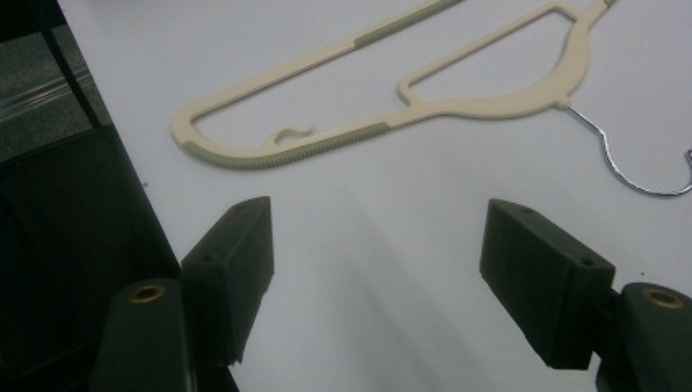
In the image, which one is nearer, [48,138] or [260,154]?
[260,154]

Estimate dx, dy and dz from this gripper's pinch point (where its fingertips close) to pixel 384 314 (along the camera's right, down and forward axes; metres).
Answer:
(0.009, 0.048, 0.052)

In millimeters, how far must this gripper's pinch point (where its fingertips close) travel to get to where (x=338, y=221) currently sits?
77

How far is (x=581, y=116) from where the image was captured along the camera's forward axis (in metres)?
0.216

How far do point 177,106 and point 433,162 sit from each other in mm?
167

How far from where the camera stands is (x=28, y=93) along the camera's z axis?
1191 mm

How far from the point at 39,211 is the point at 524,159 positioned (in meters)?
0.341

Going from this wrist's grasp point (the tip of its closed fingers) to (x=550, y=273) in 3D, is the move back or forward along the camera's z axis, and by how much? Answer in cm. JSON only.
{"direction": "back", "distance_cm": 3.9}

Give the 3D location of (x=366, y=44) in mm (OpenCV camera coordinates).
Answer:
(15, -108, 252)

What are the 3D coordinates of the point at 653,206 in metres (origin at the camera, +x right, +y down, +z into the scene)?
(0.164, 0.006, 0.188)

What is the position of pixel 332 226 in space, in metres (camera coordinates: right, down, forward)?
(-0.007, 0.016, 0.186)

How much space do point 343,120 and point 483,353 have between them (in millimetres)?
147

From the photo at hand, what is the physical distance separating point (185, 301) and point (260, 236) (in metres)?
0.027

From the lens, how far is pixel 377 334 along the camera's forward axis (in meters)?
0.161

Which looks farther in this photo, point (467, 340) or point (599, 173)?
point (599, 173)

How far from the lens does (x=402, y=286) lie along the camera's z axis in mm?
171

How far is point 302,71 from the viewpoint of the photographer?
0.242 meters

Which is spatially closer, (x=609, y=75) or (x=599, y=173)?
(x=599, y=173)

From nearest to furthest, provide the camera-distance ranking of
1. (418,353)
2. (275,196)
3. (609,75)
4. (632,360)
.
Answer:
(632,360), (418,353), (275,196), (609,75)

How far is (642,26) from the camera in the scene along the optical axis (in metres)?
0.255

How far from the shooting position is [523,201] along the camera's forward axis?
0.191m

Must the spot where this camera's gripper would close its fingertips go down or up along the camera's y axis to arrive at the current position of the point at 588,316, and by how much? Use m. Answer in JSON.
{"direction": "down", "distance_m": 0.017}

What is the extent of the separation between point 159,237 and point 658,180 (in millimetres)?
280

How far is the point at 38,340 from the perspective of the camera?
0.639 feet

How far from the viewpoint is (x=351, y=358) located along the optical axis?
15.6 centimetres

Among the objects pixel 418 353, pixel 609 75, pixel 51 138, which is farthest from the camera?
pixel 51 138

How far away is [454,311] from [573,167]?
0.365 feet
